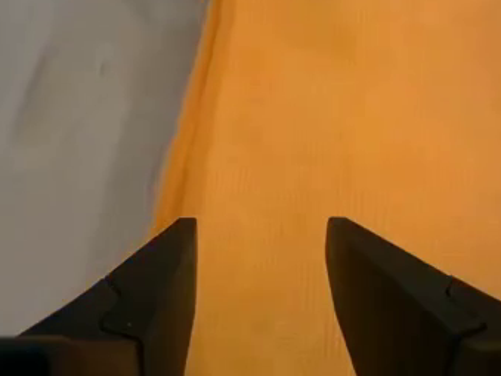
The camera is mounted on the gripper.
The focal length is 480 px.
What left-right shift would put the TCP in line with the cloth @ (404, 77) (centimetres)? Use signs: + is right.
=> +5.8
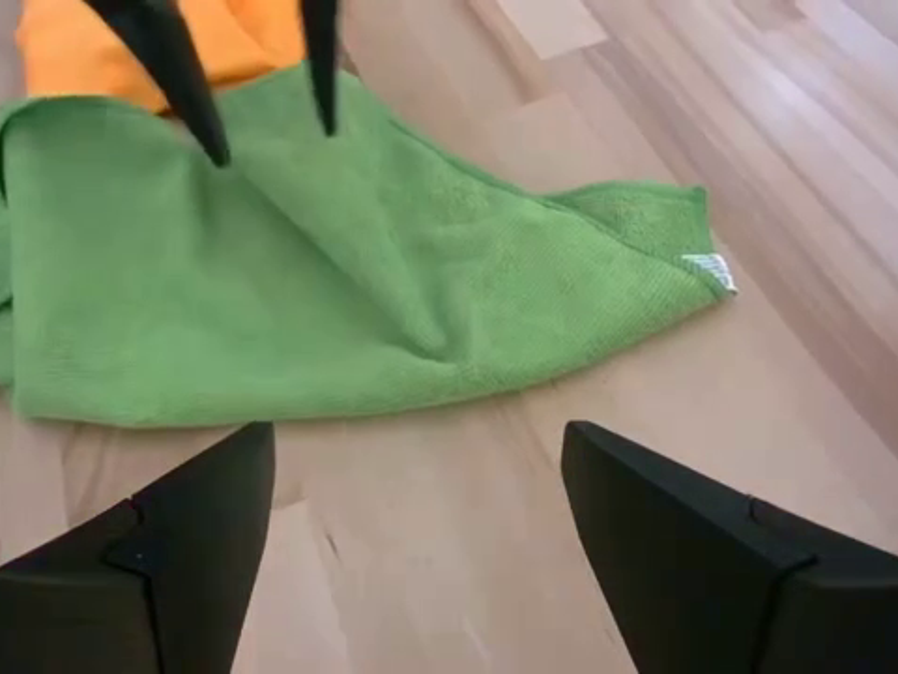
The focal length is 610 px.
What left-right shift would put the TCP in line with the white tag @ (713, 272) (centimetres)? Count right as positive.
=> +13.0
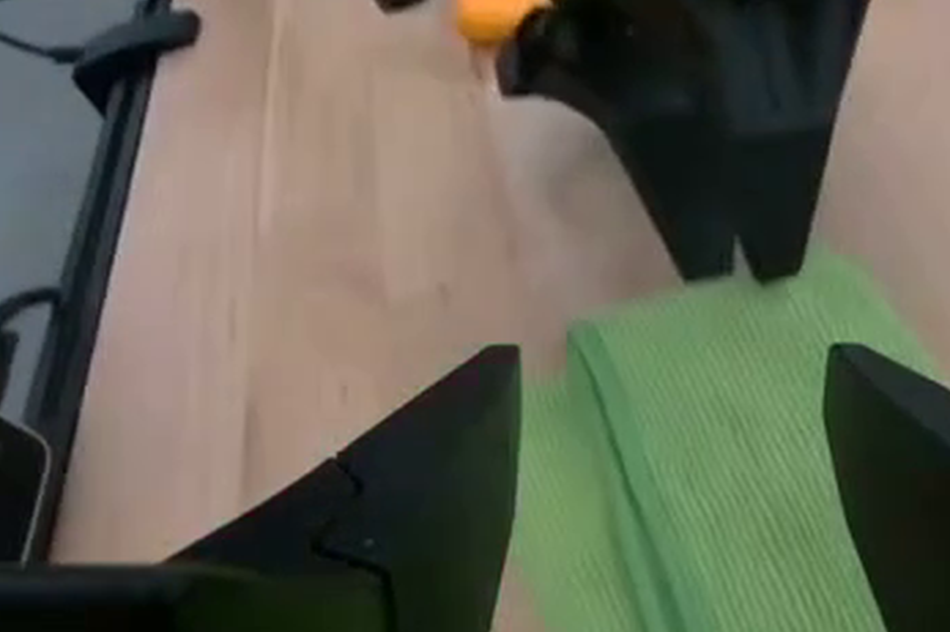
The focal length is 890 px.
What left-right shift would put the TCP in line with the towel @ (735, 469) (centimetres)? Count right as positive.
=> +2.1
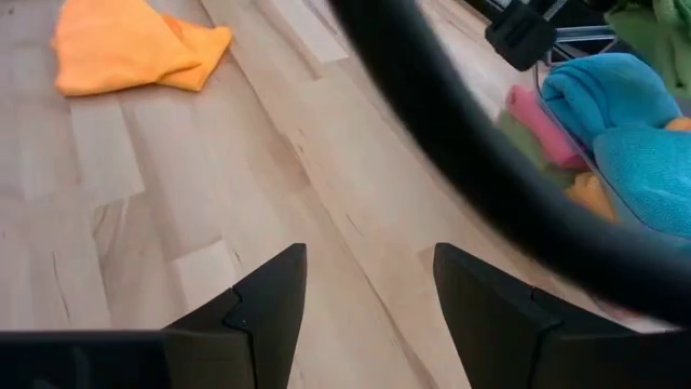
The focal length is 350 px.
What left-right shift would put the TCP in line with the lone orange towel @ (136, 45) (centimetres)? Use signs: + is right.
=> -24.5
